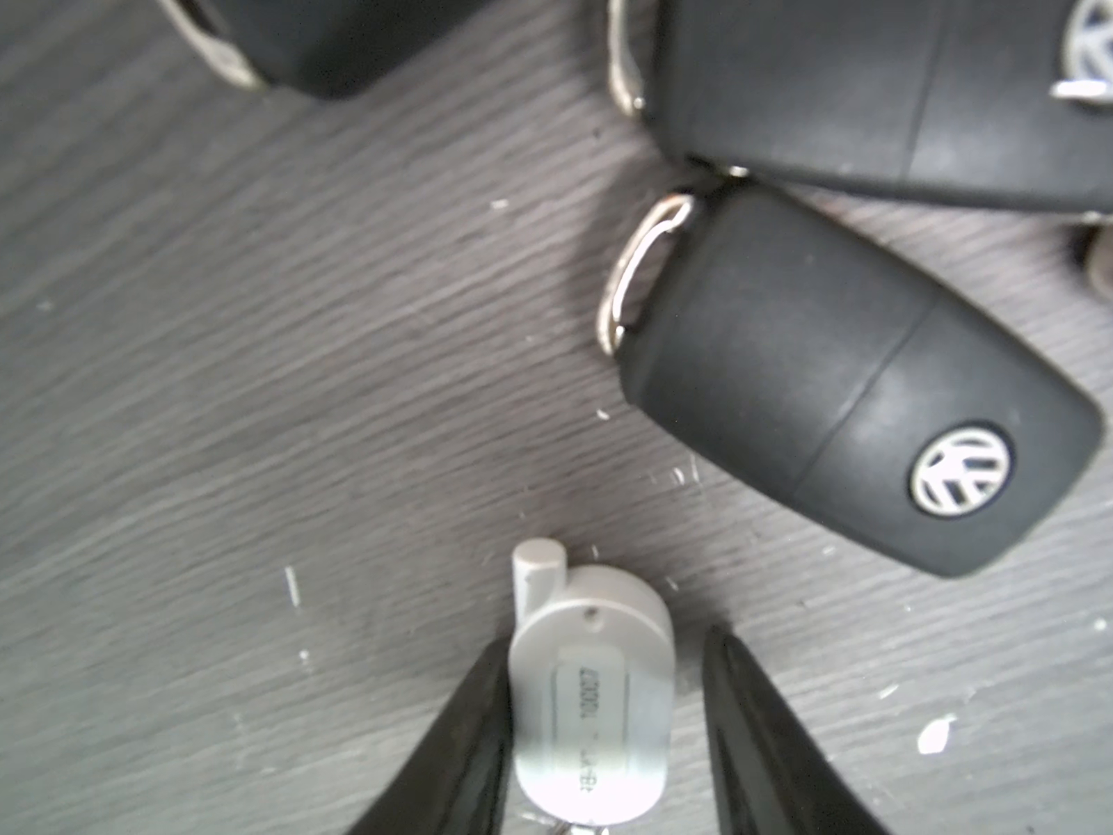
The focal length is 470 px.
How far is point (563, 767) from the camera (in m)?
0.085
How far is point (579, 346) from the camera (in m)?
0.072
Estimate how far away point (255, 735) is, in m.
0.101
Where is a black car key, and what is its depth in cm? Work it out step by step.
Position in the image: (869, 407)
Opposite edges: (624, 251), (1051, 507)
Size in pixels = √((1051 - 624)² + (507 - 251)²) = 498 px
True size ≈ 6.6 cm
Depth = focal length · true size / size in pixels = 470 · 6.6 / 498 = 6.2 cm
